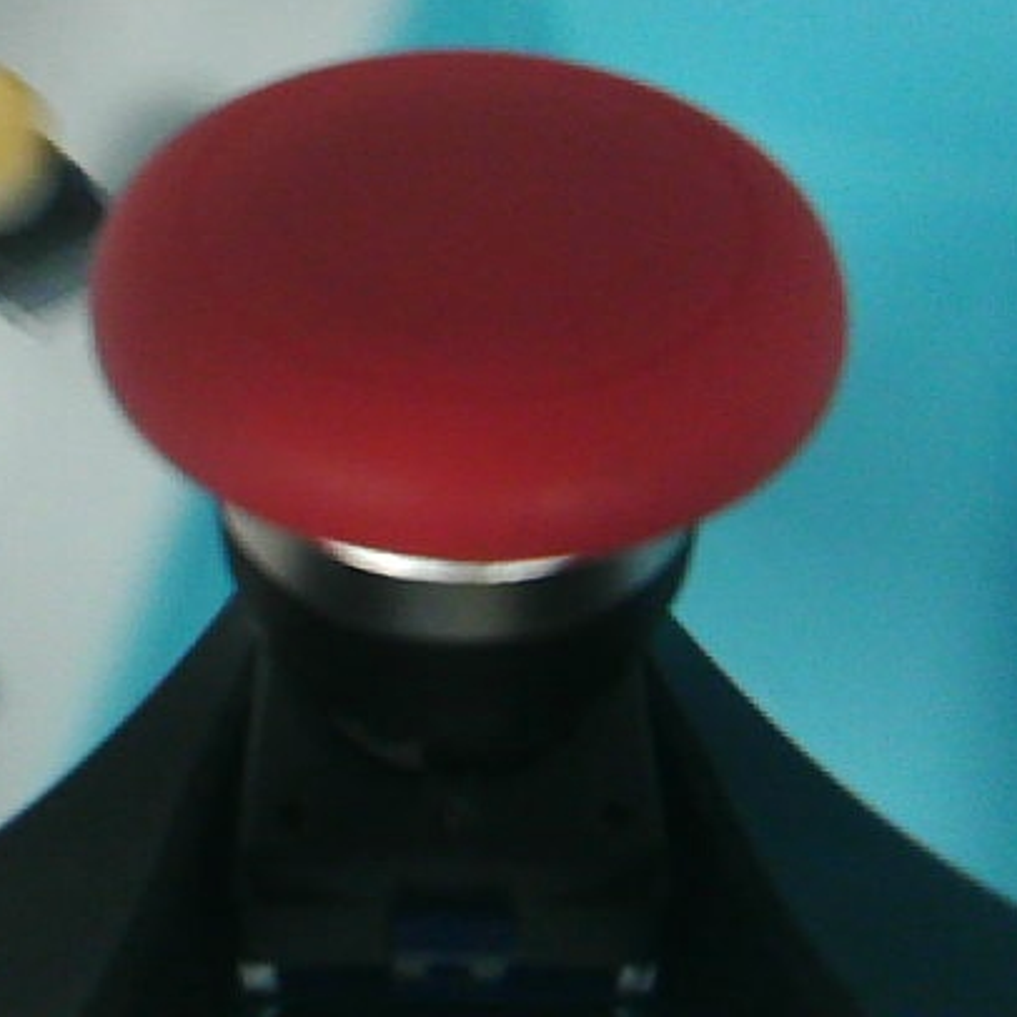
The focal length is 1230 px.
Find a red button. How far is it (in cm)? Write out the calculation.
Pixel: (439, 304)
Edge pixels: (93, 306), (842, 306)
Size in pixels = 842 - 93 = 749 px
Actual size ≈ 4.1 cm
Distance from the camera = focal length * actual size / size in pixels = 1230 * 4.1 / 749 = 6.7 cm
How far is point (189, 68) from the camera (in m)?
0.358
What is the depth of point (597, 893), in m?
0.078
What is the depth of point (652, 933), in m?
0.072
